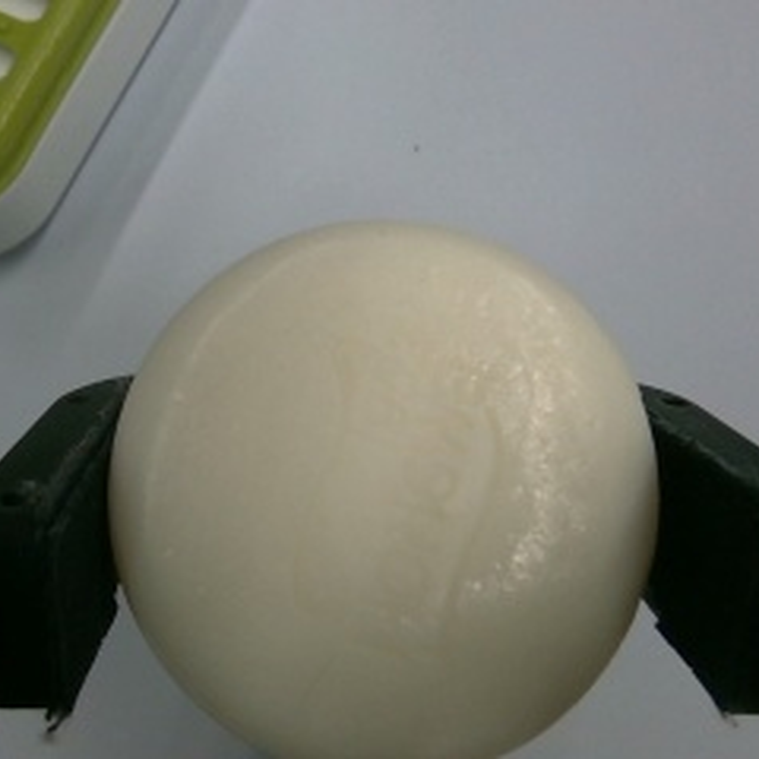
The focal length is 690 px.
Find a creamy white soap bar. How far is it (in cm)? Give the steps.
Pixel: (384, 466)
Edge pixels: (112, 491), (656, 491)
Size in the image = 656 - 112 = 544 px
Physical size: about 6.1 cm
Depth = focal length * physical size / size in the image = 690 * 6.1 / 544 = 7.7 cm
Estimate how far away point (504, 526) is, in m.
0.070
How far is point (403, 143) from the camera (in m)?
0.168
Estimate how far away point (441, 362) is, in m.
0.074
